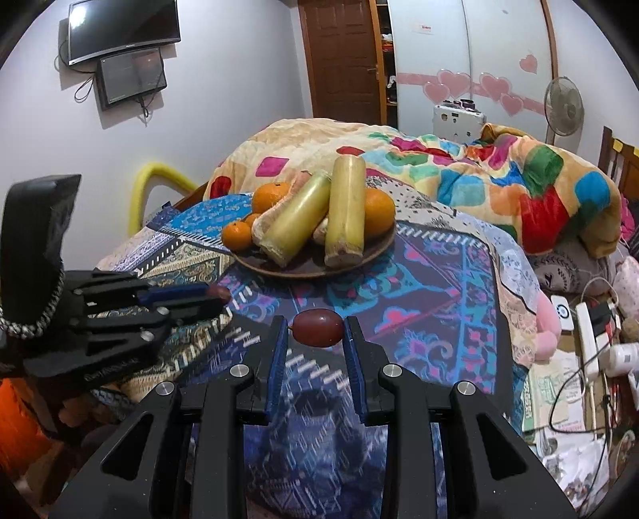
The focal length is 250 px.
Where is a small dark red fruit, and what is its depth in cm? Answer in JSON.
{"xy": [318, 327], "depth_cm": 11.3}
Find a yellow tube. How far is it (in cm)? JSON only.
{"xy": [136, 213], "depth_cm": 105.2}
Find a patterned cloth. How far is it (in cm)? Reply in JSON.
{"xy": [511, 177], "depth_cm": 46.9}
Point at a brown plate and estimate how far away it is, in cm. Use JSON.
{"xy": [307, 265], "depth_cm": 24.7}
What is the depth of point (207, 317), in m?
0.16
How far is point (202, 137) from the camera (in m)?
1.37
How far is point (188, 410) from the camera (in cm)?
6.1
